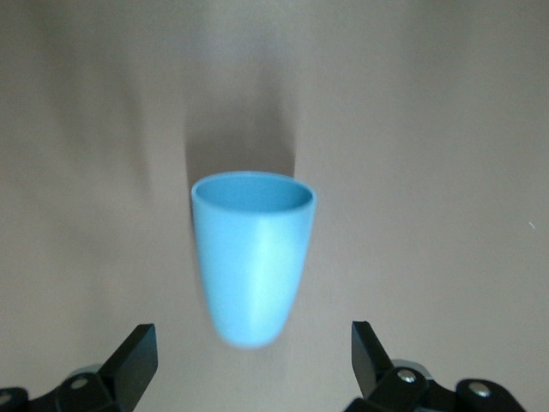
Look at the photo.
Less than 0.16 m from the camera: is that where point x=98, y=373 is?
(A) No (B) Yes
B
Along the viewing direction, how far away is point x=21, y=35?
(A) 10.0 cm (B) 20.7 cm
B
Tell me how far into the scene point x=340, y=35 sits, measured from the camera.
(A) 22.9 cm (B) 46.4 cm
A
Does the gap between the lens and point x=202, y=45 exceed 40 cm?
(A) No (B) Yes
A
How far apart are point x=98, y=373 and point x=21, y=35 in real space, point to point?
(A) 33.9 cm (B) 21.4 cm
B
